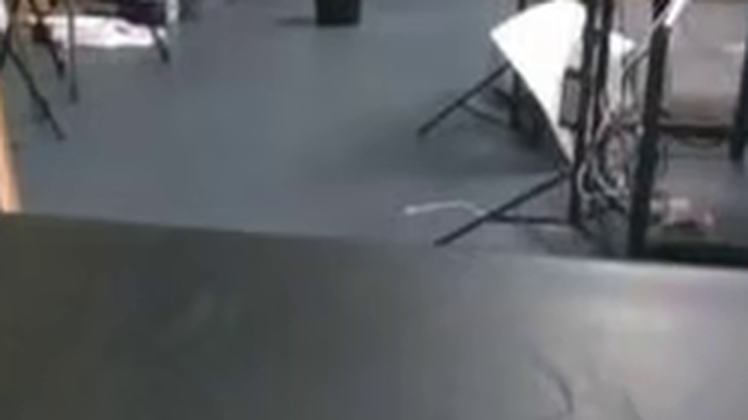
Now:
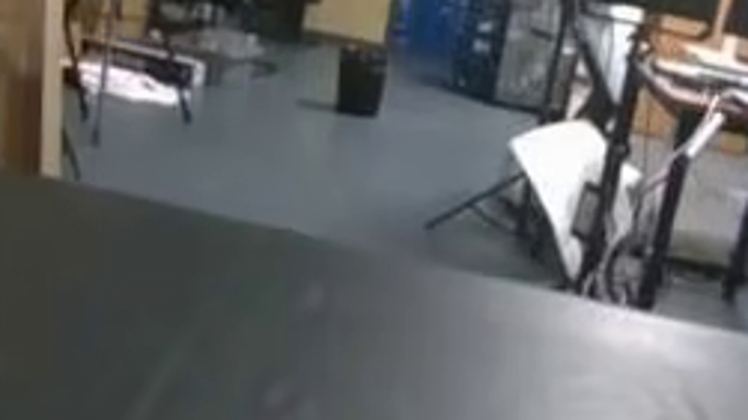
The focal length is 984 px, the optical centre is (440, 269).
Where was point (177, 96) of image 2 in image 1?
[152, 36]
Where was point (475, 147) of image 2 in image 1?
[460, 41]
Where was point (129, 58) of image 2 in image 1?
[99, 3]
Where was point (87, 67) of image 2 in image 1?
[55, 20]
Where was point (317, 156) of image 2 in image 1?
[301, 76]
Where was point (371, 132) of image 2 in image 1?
[353, 42]
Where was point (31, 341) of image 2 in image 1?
out of view
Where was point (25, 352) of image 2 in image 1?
out of view
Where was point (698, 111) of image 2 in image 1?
out of view
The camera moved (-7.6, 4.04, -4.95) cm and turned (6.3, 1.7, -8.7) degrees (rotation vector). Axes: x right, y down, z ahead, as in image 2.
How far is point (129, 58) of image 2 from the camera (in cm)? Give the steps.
Same point in image 1: (99, 3)
Lens distortion: small
With the camera's turn undone = (99, 3) rotated by (-6.3, -1.7, 8.7) degrees = (111, 64)
Parallax in x = 111 - 129 = -18 px
Pixels from centre = 111 - 440 = -329 px
Depth = (focal length * move right - pixels from centre * move ahead) / parallax = (984 * (-7.6) - (-329) * (-4.95)) / (-18) = (-7478.4 - 1628.55) / (-18) = -9106.95 / (-18) = 505.9 cm
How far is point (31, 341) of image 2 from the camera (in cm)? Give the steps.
Same point in image 1: out of view, so can't triangulate
Depth: about 44.4 cm
